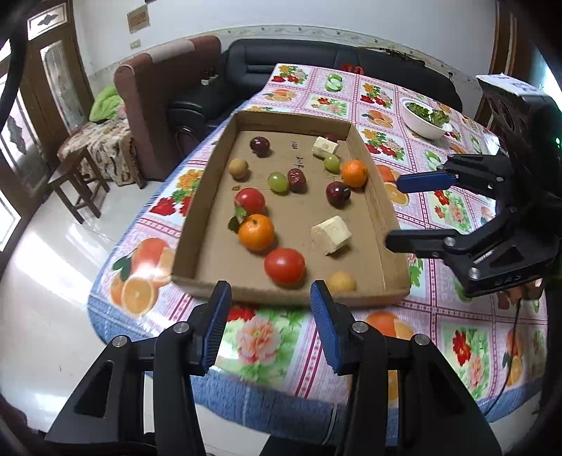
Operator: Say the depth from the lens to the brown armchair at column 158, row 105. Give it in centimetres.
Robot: 104.4 cm from the camera.
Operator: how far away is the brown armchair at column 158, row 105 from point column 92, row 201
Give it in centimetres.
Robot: It comes to 86.2 cm.
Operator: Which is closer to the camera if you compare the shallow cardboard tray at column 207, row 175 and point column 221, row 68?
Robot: The shallow cardboard tray at column 207, row 175 sits closer.
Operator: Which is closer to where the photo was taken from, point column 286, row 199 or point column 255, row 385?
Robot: It's point column 255, row 385.
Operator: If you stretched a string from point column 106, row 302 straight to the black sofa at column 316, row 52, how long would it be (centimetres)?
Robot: About 167.2 cm.
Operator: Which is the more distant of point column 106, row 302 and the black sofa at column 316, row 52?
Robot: It would be the black sofa at column 316, row 52.
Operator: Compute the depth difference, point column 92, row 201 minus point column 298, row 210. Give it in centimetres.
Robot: Approximately 96.2 cm.
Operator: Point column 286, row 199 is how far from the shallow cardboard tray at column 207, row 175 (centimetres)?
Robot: That's roughly 9.7 cm.
